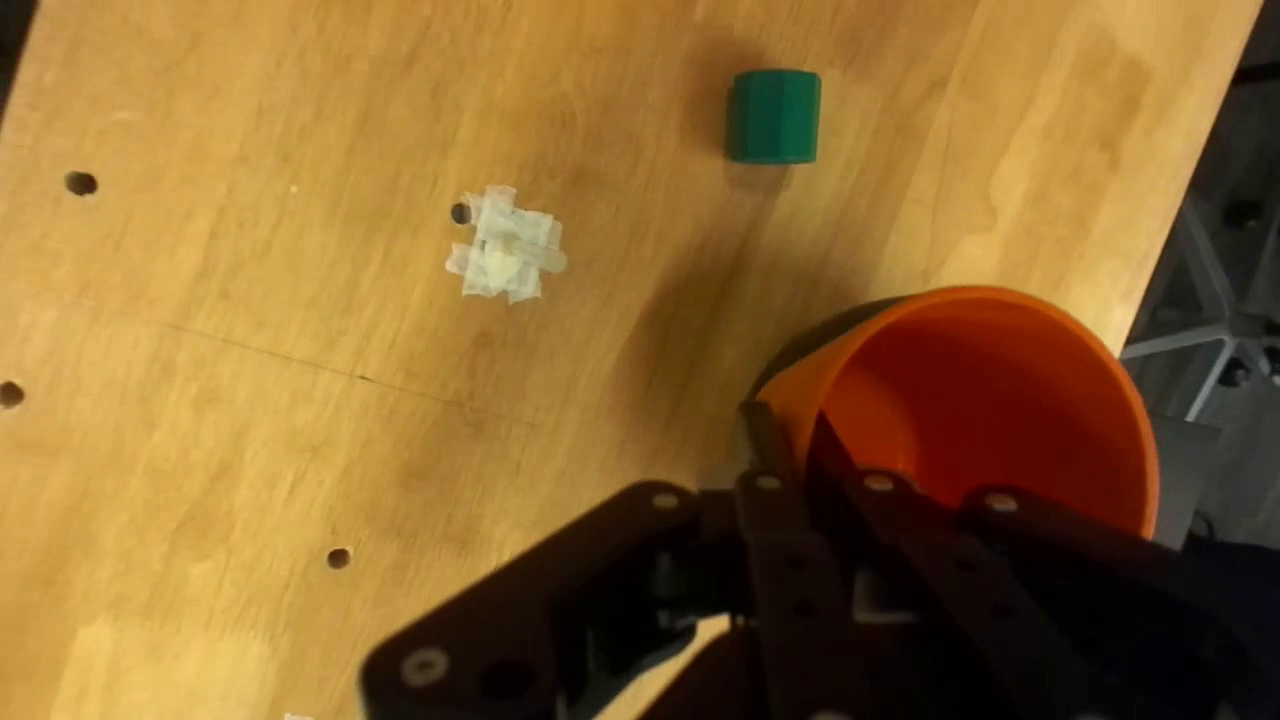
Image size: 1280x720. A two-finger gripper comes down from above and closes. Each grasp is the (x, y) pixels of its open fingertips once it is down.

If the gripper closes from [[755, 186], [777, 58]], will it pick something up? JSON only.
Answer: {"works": true}

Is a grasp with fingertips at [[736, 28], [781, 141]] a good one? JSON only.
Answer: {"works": false, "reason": "finger_hits_object"}

